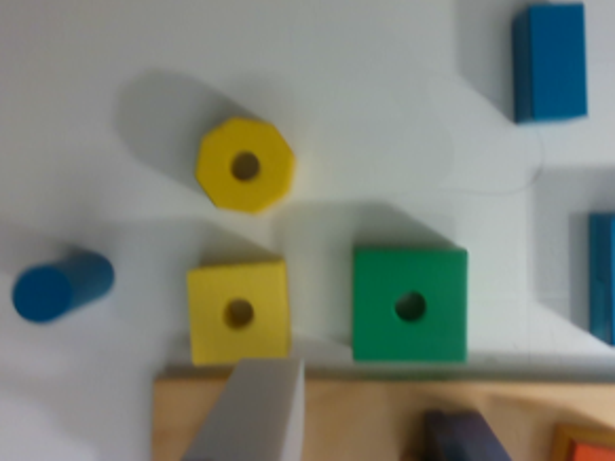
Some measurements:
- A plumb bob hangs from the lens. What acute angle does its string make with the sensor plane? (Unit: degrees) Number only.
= 86
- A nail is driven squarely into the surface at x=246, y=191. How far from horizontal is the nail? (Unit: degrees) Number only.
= 87
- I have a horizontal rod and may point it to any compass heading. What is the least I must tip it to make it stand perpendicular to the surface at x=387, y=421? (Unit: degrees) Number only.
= 89
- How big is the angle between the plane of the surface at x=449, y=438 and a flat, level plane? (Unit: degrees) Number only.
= 88
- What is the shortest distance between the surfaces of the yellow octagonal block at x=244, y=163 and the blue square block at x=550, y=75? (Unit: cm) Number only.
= 12.3
